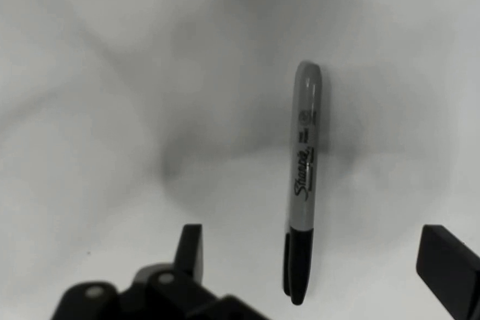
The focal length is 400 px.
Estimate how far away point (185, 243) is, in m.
0.139
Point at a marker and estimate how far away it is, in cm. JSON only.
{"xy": [307, 79], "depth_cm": 19.7}
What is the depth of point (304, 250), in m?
0.225
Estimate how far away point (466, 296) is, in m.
0.129
